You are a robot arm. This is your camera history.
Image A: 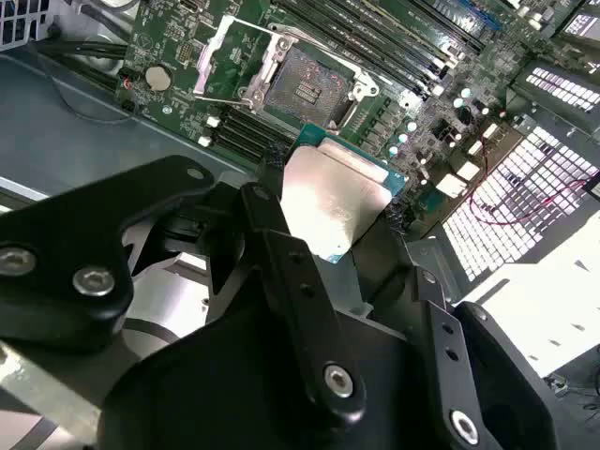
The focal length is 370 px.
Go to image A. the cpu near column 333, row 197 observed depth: 14.5 cm
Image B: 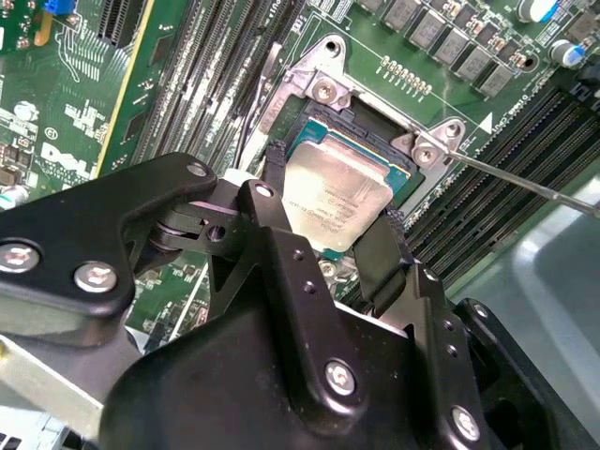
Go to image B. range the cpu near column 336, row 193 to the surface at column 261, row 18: 6.7 cm
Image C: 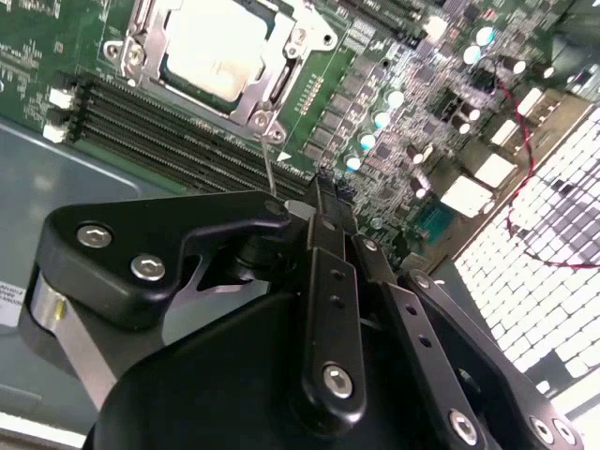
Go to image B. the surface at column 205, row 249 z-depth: 10.6 cm
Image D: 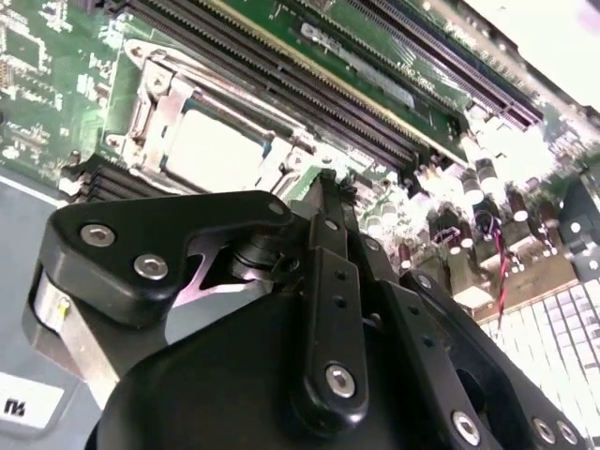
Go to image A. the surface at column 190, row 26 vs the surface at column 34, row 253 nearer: The surface at column 34, row 253
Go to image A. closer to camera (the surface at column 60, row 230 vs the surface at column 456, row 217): The surface at column 60, row 230
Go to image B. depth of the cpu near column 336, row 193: 14.4 cm
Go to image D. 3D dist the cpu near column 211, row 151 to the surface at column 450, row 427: 14.9 cm
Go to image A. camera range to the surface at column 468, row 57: 29.3 cm
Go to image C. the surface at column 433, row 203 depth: 22.7 cm
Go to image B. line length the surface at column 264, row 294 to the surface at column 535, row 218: 14.1 cm
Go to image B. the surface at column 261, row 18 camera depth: 12.5 cm
